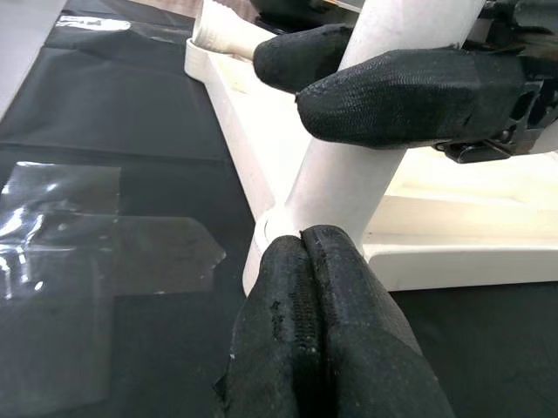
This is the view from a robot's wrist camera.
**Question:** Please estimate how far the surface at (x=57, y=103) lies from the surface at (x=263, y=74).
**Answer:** ~23 cm

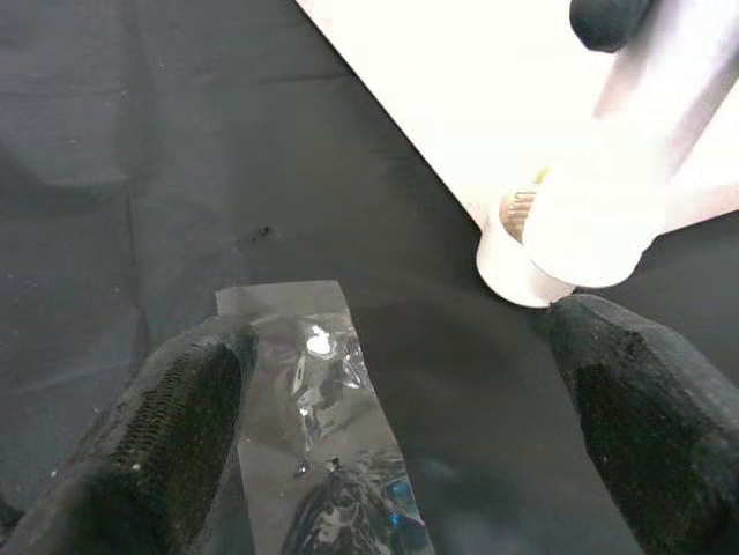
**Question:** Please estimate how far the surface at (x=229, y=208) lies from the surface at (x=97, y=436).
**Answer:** ~22 cm

